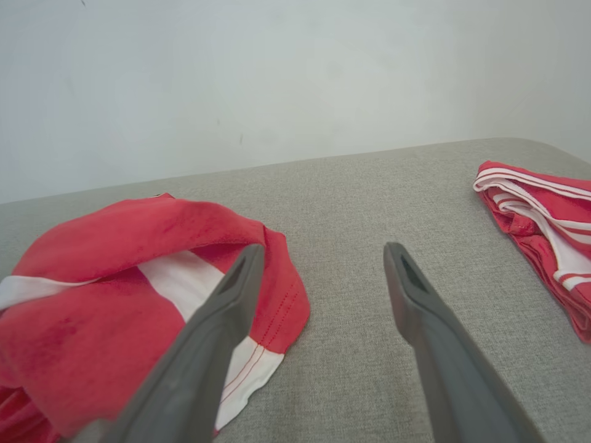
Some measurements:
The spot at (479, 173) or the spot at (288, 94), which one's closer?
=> the spot at (479, 173)
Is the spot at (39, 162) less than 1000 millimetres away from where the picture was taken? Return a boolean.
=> true
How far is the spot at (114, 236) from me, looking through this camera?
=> 161 millimetres
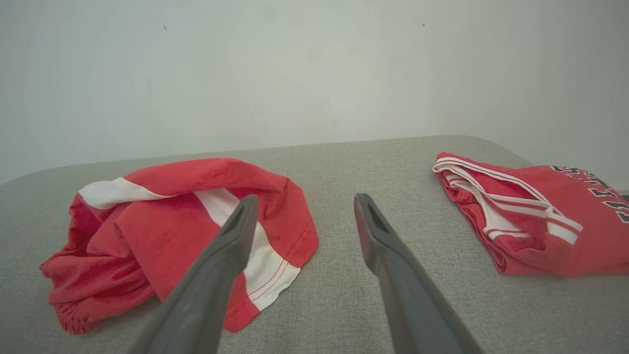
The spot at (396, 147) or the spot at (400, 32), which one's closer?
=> the spot at (396, 147)
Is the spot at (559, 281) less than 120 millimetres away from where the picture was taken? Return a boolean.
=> false
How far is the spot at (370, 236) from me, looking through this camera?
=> 87 millimetres
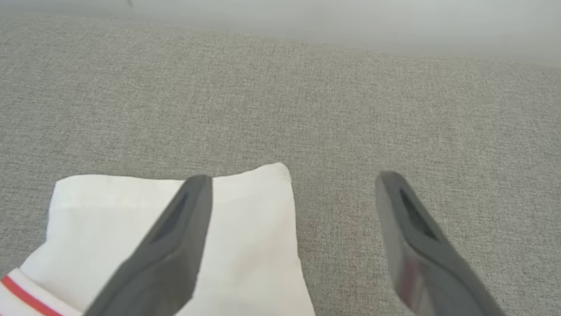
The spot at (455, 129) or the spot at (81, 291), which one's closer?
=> the spot at (81, 291)
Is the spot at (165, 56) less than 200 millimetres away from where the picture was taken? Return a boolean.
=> false
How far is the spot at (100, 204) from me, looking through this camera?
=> 212 millimetres
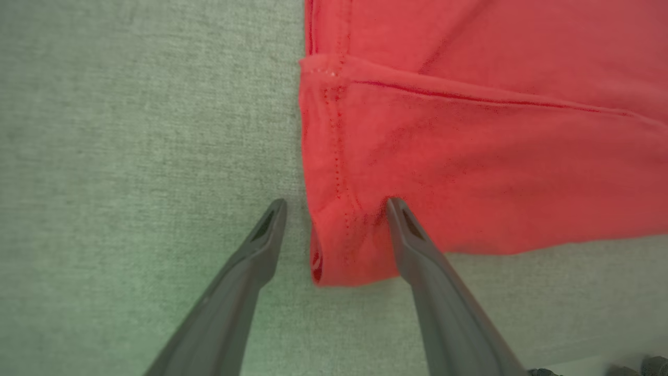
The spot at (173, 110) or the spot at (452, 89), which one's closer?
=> the spot at (173, 110)
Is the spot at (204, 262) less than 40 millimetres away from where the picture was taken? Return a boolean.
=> false
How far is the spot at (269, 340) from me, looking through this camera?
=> 104 millimetres
